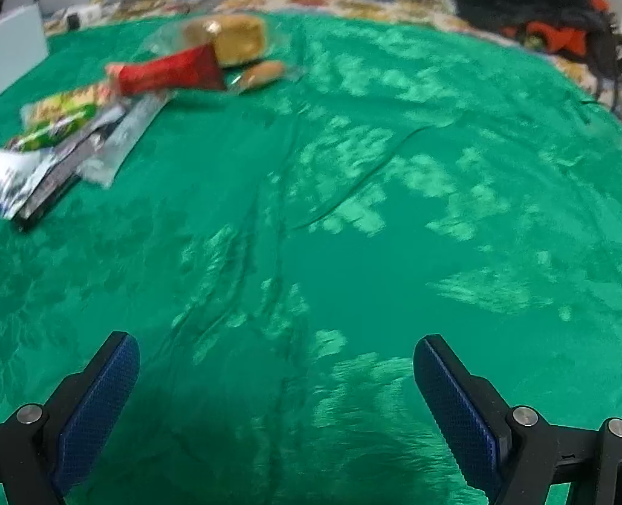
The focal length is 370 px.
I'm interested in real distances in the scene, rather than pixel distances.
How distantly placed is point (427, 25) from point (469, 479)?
3.536 ft

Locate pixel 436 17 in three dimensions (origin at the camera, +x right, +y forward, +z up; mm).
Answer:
(416, 957, 727)

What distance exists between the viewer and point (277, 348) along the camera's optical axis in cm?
16.1

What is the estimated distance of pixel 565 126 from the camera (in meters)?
0.347

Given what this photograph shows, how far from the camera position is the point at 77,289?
169 mm

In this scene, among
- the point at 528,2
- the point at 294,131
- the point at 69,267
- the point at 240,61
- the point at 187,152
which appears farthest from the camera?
the point at 528,2

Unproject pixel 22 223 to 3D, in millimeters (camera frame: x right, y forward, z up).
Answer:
(-180, 182, 16)

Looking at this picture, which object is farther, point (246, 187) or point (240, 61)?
point (240, 61)

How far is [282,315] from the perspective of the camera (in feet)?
0.564

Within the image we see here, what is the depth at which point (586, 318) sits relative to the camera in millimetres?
178

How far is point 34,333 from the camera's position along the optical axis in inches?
5.81

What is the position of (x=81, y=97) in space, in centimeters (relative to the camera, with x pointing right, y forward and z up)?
(-20.9, 27.4, 14.3)

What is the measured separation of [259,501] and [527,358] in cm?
14.1

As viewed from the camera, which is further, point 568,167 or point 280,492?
point 568,167

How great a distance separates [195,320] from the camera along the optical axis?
0.166 metres

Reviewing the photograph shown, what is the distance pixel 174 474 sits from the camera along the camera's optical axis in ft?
0.388

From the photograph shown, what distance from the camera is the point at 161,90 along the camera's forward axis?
0.271m

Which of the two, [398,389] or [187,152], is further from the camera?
[187,152]

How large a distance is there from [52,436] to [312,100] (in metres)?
0.316

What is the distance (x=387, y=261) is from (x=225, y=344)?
0.310 ft

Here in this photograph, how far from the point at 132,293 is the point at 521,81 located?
0.539 meters

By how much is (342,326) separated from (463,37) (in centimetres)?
63.2

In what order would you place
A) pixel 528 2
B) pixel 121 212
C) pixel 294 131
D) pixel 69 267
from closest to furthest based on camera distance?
pixel 69 267, pixel 121 212, pixel 294 131, pixel 528 2
